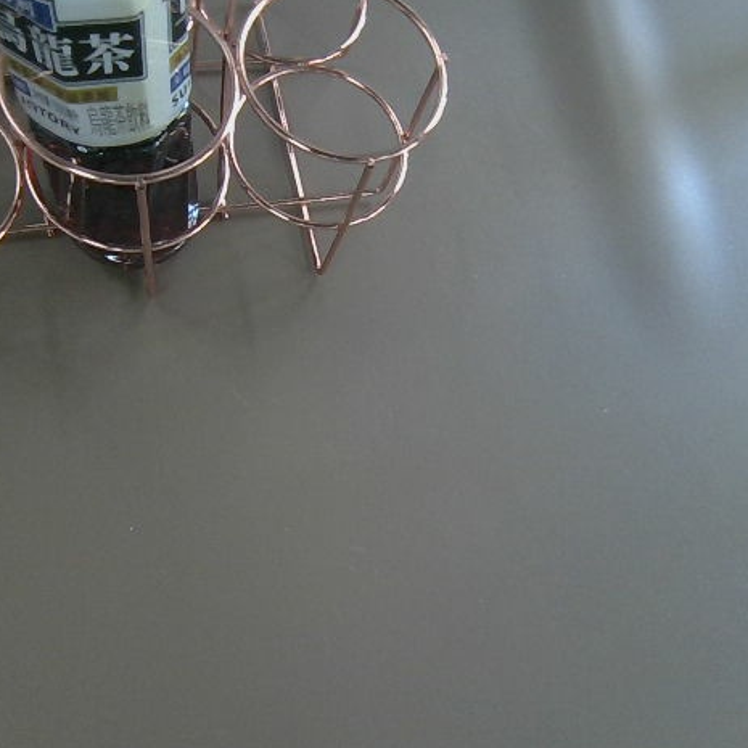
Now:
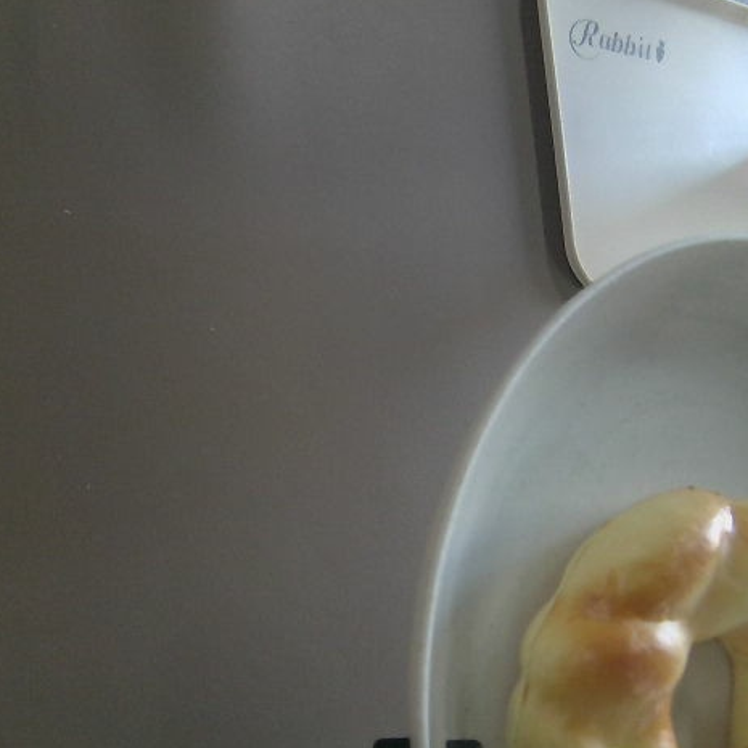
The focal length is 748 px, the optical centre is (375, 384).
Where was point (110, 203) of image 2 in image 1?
[633, 393]
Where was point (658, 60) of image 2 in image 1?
out of view
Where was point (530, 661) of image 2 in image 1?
out of view
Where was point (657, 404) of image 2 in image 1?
out of view
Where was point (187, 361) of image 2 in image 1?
[711, 499]
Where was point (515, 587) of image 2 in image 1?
out of view
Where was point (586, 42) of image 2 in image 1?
out of view
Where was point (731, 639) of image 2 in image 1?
out of view
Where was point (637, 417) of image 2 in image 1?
out of view
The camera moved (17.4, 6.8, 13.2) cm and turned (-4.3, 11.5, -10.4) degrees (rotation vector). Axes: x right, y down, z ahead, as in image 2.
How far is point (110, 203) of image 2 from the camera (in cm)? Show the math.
In image 1: (633, 393)
Lens distortion: small
Without the rotation = (633, 393) rotated by (4.3, -11.5, 10.4) degrees = (474, 369)
Parallax in x = 474 - 110 = 364 px
Pixels from centre = 474 - 375 = 99 px
Depth = (focal length * move right - pixels from centre * move ahead) / parallax = (748 * 17.4 - 99 * 13.2) / 364 = (13015.2 - 1306.8) / 364 = 11708.4 / 364 = 32.2 cm
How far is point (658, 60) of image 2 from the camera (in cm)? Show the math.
In image 1: out of view, so can't triangulate
Depth: about 50.1 cm
